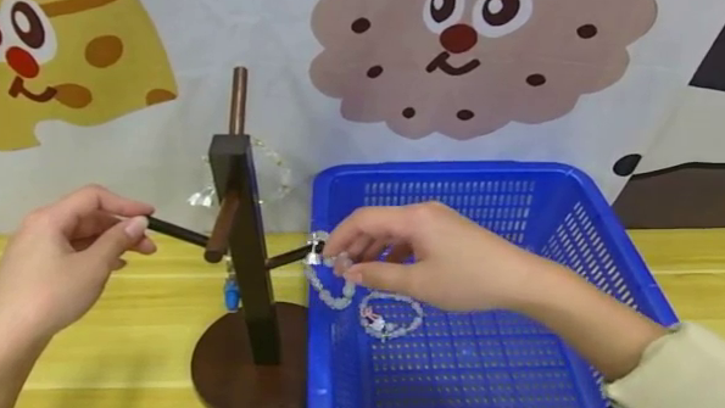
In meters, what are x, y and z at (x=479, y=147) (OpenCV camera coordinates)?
(0.113, -0.060, 0.553)

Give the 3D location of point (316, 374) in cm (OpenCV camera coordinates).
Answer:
(-3.0, 12.3, 36.9)

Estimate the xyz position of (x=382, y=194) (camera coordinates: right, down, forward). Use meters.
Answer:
(0.019, -0.011, 0.569)

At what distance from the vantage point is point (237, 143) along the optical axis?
316 mm

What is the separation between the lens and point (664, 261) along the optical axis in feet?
2.09

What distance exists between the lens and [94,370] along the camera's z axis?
48.6 centimetres

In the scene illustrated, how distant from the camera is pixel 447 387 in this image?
477 mm

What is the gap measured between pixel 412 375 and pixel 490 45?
1.017ft

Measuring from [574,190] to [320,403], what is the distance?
340 mm

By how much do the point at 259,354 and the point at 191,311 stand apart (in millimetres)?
117

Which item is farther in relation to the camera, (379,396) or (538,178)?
(538,178)

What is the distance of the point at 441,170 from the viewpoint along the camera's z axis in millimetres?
561

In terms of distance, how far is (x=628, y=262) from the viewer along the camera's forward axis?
0.47m

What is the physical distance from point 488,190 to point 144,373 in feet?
1.21

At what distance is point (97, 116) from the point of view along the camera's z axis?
1.571 ft

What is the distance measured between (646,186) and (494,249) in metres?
0.48

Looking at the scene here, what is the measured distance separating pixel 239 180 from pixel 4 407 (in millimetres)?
171

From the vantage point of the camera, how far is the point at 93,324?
52.5cm

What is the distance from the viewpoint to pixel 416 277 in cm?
31.0
